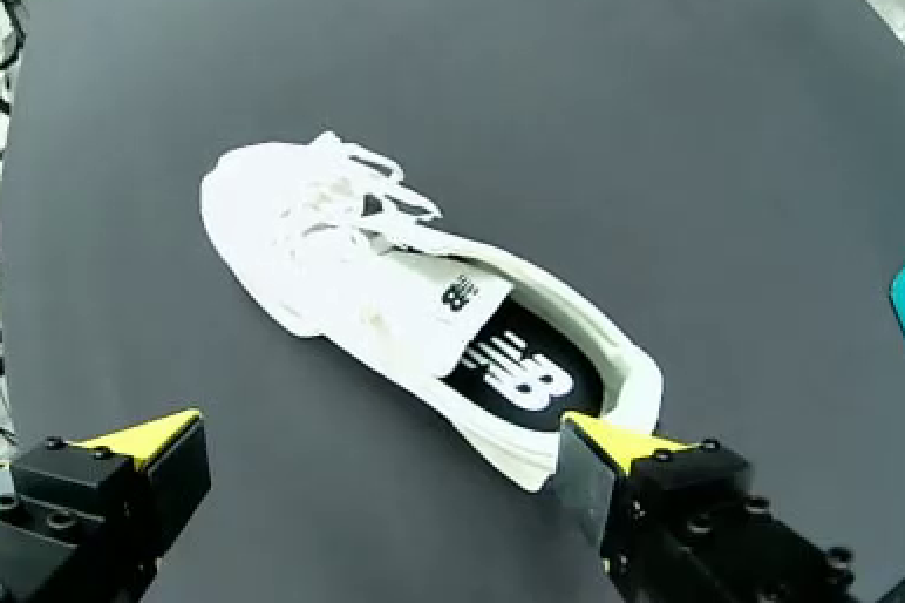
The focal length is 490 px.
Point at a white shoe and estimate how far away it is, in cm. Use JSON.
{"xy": [320, 228], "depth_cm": 23.8}
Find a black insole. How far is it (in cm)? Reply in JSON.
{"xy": [524, 369], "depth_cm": 23.5}
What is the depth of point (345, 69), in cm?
37.8
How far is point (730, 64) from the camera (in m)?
0.310
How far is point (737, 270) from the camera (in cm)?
25.8
